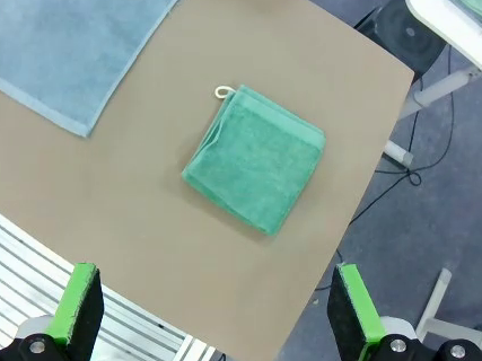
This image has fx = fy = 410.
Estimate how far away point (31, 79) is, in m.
0.617
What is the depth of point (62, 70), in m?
0.626
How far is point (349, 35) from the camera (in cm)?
70.7
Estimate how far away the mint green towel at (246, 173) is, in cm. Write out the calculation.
True span ≈ 18.0 cm
Endpoints: (225, 209), (284, 110)
Span in pixels = √((284 − 225)² + (209 − 110)²) = 115 px
Depth = focal length × true span / span in pixels = 410 × 18.0 / 115 = 64.2 cm
